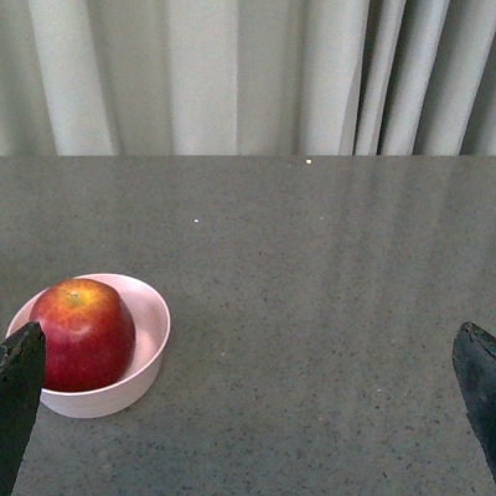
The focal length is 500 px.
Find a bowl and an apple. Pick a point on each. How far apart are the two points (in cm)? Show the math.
Bowl: pixel (146, 305), depth ~ 40.0 cm
Apple: pixel (82, 315), depth ~ 33.6 cm
Gap in the image plane ~ 3.6 cm
Depth gap = 40.0 - 33.6 = 6.4 cm
Distance = sqrt(gap in the image plane**2 + depth gap**2) = sqrt(3.6**2 + 6.4**2) = 7.3 cm
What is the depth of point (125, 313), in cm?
37.1
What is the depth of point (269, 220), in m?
0.571
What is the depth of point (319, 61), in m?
0.628
